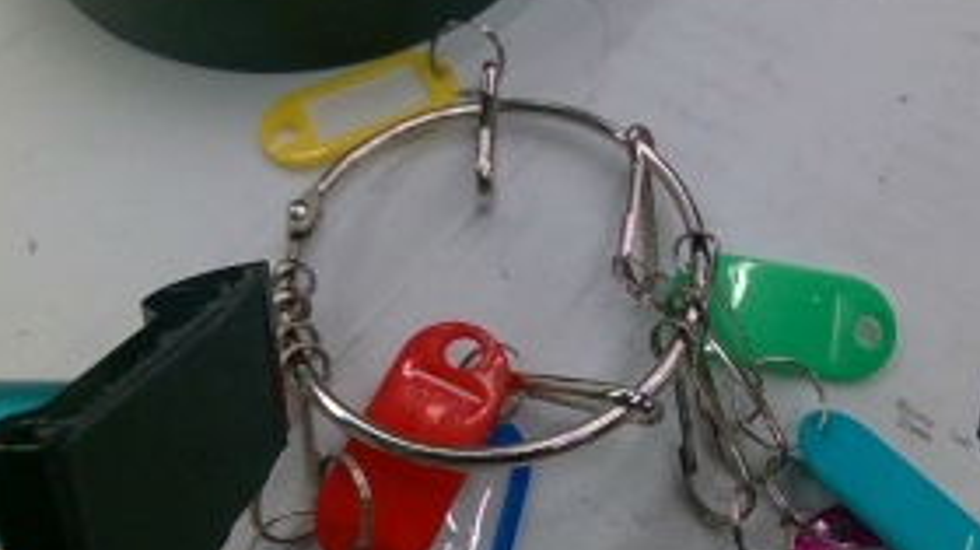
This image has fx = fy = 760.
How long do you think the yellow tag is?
4.9 cm
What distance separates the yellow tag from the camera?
17.7 cm
